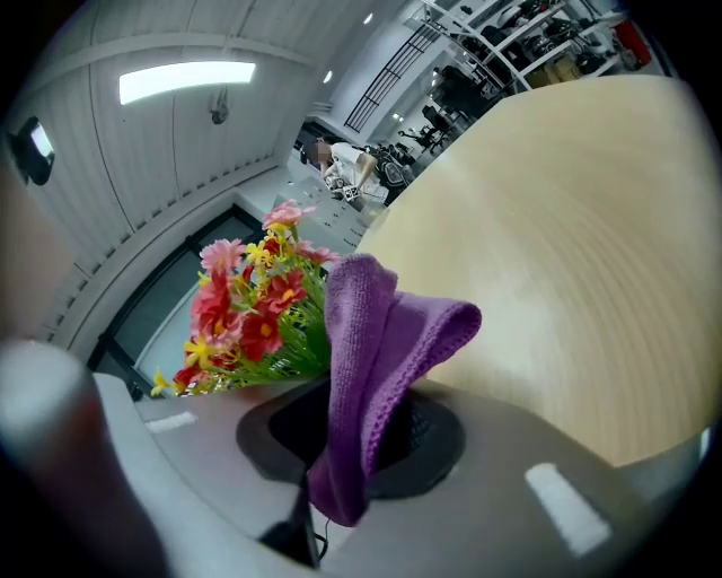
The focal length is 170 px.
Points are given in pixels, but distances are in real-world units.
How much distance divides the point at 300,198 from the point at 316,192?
353mm

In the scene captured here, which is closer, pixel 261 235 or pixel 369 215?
pixel 369 215

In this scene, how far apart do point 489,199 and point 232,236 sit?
3187mm

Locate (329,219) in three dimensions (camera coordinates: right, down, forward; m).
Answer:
(-0.391, -0.964, 2.325)

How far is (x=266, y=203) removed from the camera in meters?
2.383

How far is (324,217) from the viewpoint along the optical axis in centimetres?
228.7

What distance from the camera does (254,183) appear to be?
7.895ft

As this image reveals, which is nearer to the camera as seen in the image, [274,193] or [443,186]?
[443,186]

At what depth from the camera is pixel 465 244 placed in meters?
0.214

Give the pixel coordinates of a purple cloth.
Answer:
[379,340]

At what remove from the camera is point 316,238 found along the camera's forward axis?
2.383 metres

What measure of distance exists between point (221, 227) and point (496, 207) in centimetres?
334.7

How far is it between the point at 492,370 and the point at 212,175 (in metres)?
3.270

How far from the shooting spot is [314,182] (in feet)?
8.211

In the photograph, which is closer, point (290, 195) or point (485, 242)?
point (485, 242)

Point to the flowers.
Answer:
[253,311]

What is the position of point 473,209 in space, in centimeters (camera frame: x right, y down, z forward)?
(19.1, -12.9, 23.7)

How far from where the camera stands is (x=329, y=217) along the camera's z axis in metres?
2.342

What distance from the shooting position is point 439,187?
0.421 m
